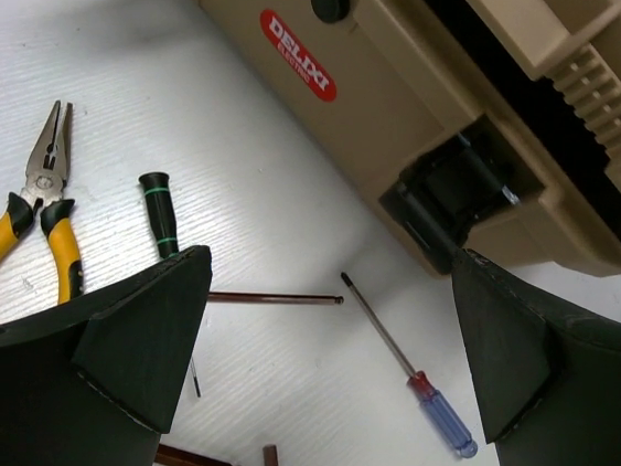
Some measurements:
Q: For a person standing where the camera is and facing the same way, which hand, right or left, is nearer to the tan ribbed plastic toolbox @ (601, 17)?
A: Right
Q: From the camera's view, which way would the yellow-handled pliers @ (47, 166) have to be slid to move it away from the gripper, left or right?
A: Left
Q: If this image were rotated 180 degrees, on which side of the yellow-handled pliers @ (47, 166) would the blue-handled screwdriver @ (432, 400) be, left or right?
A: Left
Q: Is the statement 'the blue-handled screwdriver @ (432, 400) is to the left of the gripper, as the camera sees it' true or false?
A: False
